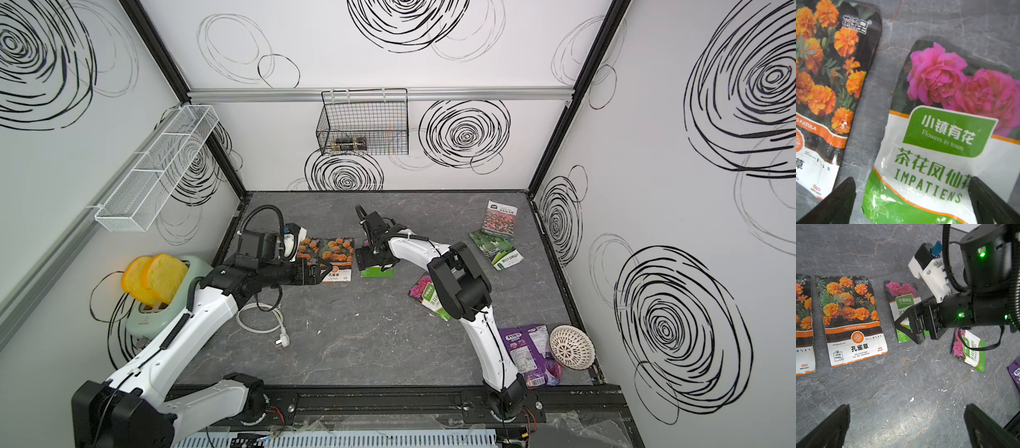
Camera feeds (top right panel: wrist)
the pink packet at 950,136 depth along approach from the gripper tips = 0.011 m.
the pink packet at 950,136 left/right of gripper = Right.
